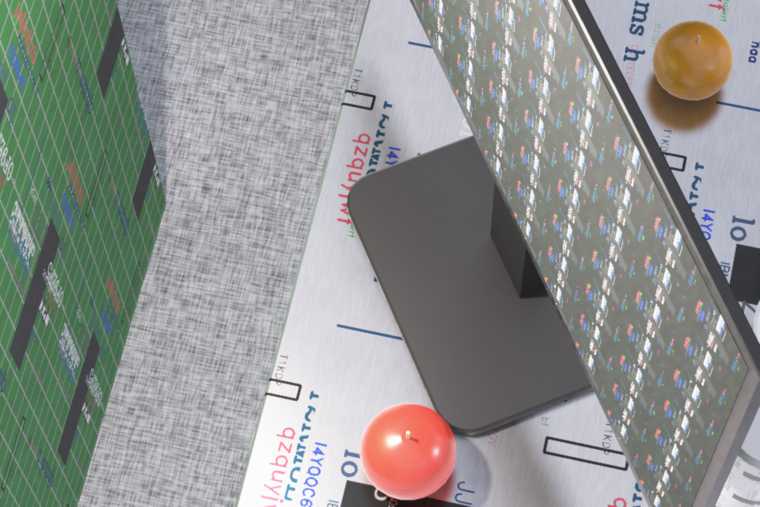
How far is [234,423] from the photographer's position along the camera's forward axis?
94.27 inches

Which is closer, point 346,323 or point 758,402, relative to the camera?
point 758,402

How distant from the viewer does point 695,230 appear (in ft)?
3.529

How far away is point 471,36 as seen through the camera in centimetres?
138.1

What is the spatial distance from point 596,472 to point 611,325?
0.273 m

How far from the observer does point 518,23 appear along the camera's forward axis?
49.19 inches

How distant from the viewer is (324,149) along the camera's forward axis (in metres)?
2.527

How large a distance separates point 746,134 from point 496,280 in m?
0.230

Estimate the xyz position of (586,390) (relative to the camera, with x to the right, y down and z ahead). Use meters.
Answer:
(0.149, 0.099, 1.566)

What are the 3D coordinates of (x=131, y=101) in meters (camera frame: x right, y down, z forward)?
(-0.255, -0.157, 2.226)

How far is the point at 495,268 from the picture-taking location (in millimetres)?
1600

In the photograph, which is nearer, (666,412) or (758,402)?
(758,402)

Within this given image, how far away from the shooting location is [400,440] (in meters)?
1.493

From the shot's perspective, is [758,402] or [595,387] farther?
[595,387]

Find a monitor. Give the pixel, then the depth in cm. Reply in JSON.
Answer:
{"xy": [580, 242], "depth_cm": 129.7}

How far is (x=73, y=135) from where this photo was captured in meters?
2.018

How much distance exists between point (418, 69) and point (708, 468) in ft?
1.850

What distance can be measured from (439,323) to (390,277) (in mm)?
51
